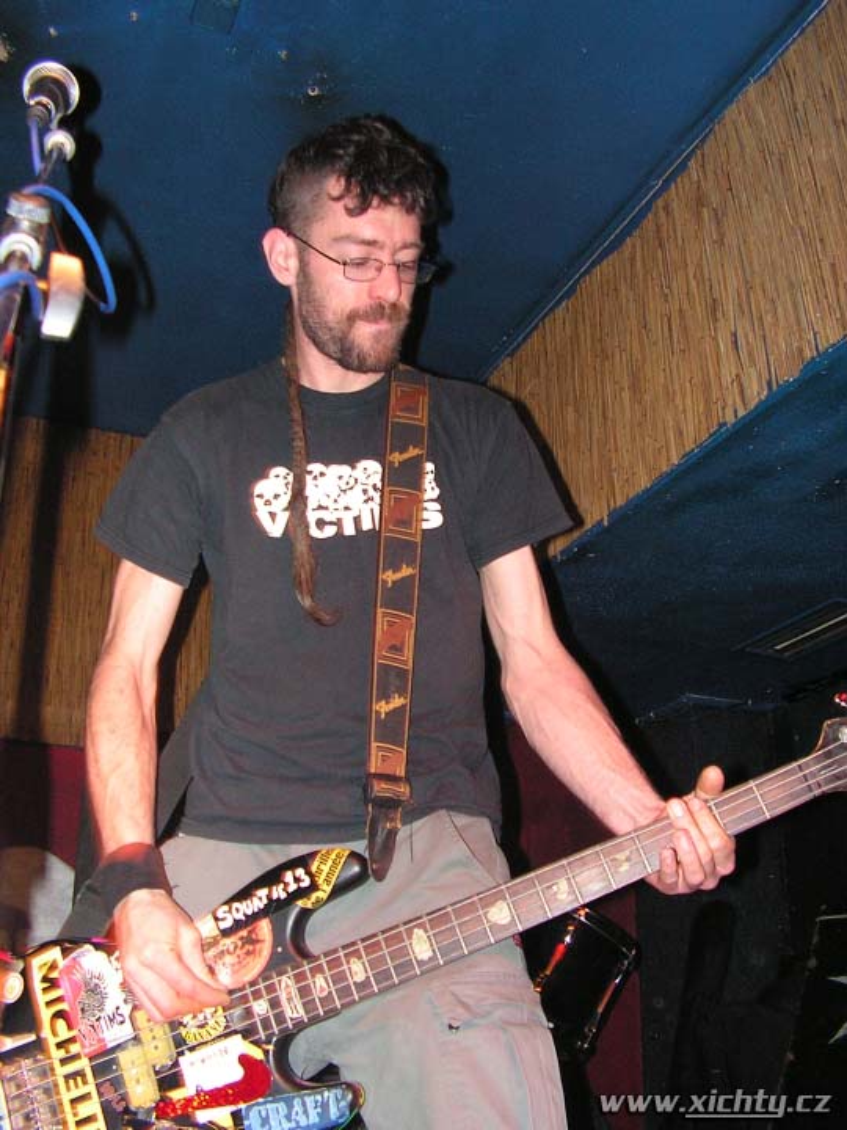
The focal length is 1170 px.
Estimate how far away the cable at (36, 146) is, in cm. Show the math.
Edge pixels: (33, 115), (38, 176)
Actual size ≈ 5.3 cm
Apparent size = √((38 - 33)² + (176 - 115)²) = 61 px
Depth = focal length × actual size / apparent size = 1170 × 5.3 / 61 = 101.7 cm
